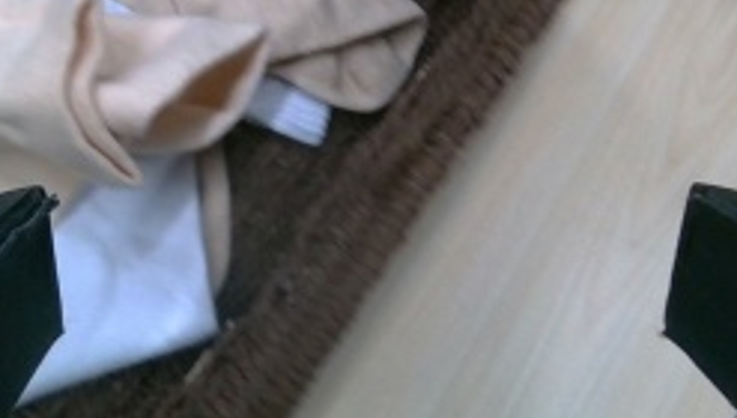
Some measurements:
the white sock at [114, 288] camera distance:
0.205 m
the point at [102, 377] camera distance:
0.218 m
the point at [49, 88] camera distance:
0.160 m
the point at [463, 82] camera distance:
0.162 m
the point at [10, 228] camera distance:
0.076 m
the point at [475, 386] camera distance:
0.259 m
